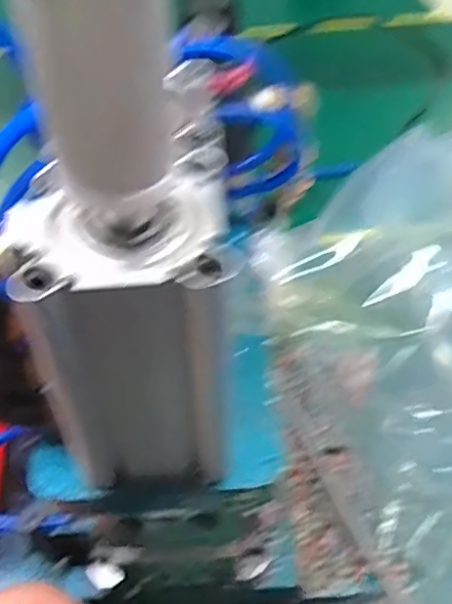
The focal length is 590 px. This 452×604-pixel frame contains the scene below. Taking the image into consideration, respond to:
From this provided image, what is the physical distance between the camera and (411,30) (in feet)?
2.705

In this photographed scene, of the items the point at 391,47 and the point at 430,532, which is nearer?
the point at 430,532

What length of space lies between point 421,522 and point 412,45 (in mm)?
698

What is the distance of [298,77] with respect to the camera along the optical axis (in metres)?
0.836

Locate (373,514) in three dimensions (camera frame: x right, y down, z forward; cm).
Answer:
(8.4, 12.0, 37.0)

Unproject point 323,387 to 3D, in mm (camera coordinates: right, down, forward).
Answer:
(66, 56, 423)

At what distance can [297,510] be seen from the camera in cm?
36.4

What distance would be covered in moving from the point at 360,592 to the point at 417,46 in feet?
2.449

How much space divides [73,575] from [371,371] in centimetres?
23.7

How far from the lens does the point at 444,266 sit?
1.565 ft

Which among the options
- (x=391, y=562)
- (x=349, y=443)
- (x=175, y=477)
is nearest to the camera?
(x=175, y=477)

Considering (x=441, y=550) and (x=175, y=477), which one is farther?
(x=441, y=550)

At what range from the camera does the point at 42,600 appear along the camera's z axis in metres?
0.294

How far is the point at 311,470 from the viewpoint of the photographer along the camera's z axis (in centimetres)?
38.3

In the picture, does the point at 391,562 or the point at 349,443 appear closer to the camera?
the point at 391,562

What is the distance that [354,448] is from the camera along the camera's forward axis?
15.84 inches

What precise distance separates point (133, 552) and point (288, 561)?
92 millimetres

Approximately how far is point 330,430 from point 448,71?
67.0cm

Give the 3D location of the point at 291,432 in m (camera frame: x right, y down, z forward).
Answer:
(0.041, 0.080, 0.394)

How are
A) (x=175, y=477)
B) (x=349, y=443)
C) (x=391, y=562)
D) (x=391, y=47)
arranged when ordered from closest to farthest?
(x=175, y=477) → (x=391, y=562) → (x=349, y=443) → (x=391, y=47)

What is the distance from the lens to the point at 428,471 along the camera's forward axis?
1.285 ft

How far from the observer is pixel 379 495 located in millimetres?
380

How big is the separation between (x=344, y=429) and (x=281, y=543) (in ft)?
0.311
